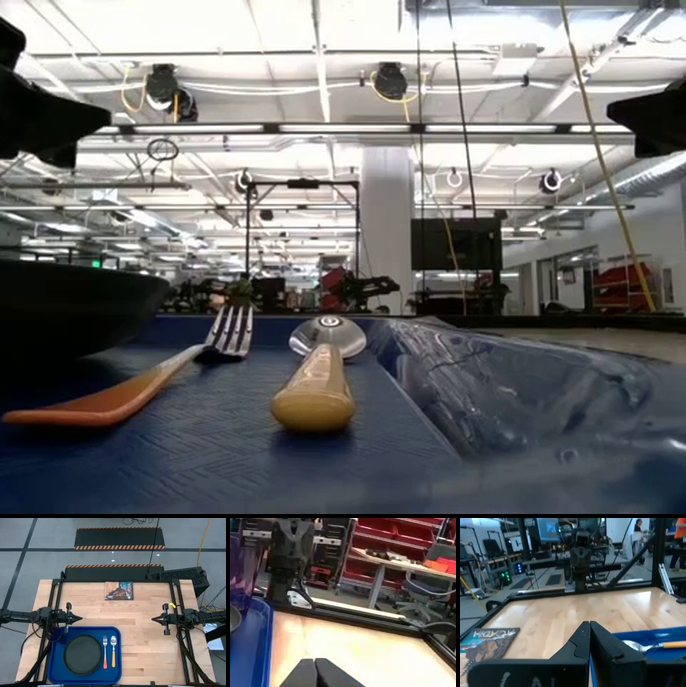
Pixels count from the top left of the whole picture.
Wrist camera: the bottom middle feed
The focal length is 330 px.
distance camera to the purple cup near 237,566: 61 centimetres.
pixel 423,537 depth (from camera): 407 centimetres.
depth of pixel 401,587: 408 centimetres.
point-to-point distance the purple cup near 237,566–pixel 320,652: 23 centimetres.
pixel 436,606 or pixel 320,652 farther away: Pixel 436,606.
pixel 373,567 z distance from camera: 396 centimetres.
pixel 239,591 depth (from camera): 63 centimetres.
